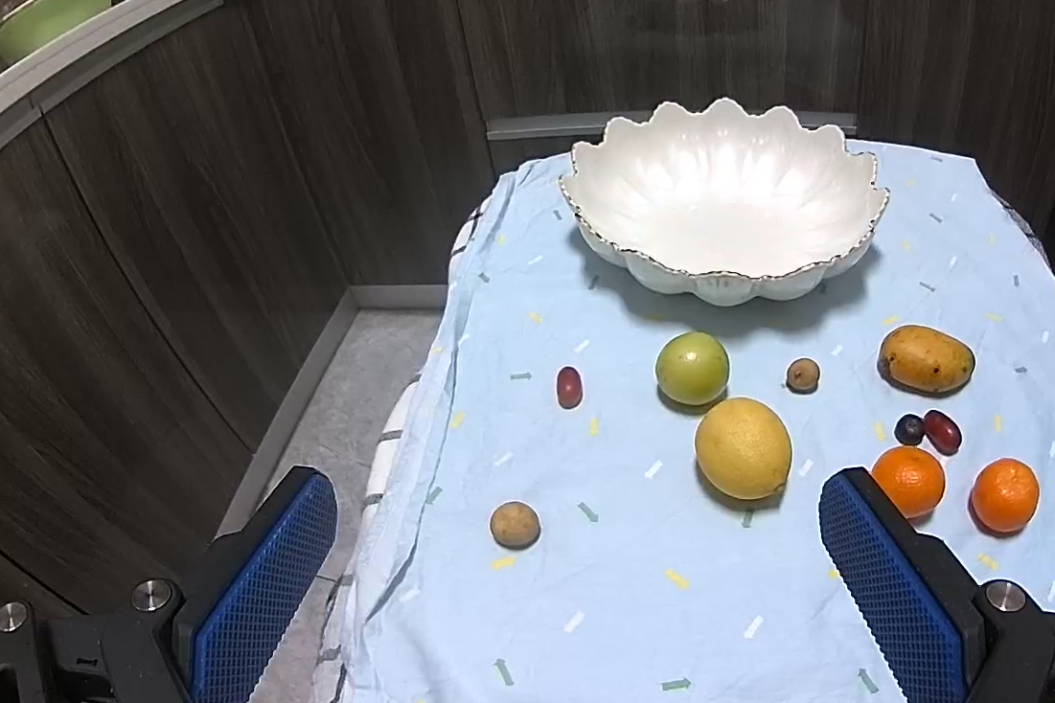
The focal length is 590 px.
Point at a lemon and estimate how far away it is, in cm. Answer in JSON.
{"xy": [741, 438], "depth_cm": 30.9}
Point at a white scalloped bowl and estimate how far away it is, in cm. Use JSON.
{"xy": [720, 204], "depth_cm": 56.1}
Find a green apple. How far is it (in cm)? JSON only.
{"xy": [693, 364], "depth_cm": 36.8}
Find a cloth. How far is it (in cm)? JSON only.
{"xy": [677, 641], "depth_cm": 27.0}
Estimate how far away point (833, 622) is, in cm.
26.1
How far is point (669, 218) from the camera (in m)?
0.553
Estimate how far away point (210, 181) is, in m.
0.773
